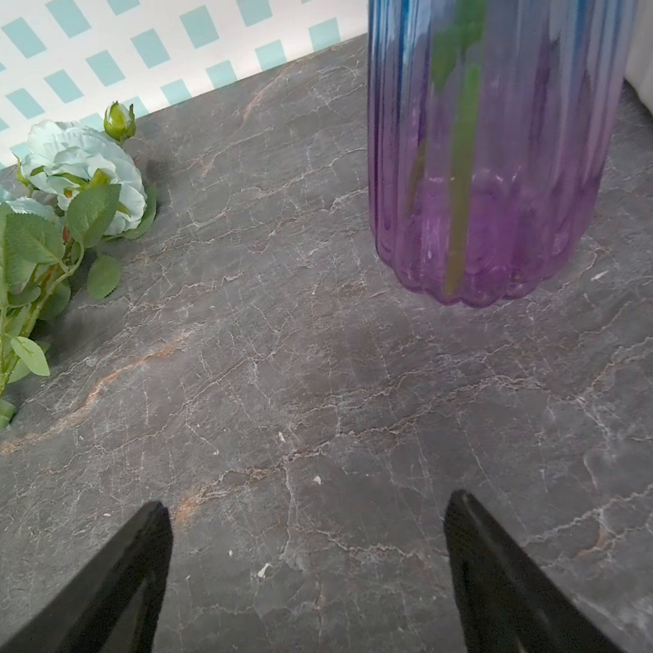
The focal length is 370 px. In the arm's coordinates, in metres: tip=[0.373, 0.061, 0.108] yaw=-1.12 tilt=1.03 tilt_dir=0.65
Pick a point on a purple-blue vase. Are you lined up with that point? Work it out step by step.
Purple-blue vase: at (495, 79)
Where the gripper would land, going straight down: (370, 543)
Gap right in the picture ≈ 0.074 m
Gap up in the picture ≈ 0.126 m
Picture right, in the arm's axes = (cos(yaw), sin(yaw)) = (cos(-1.12), sin(-1.12)) = (0.436, -0.900)
Picture up, in the arm's axes = (-sin(yaw), cos(yaw)) = (0.900, 0.436)
Move = gap right · picture right + gap up · picture up = 0.074 · (0.436, -0.900) + 0.126 · (0.900, 0.436) = (0.146, -0.012) m
New position = tip + move = (0.373, 0.061) + (0.146, -0.012) = (0.519, 0.049) m
Length of the move = √(0.146² + (-0.012)²) = 0.146 m
Lined up (within 0.02 m)? 0.146 ≥ 0.02, so no
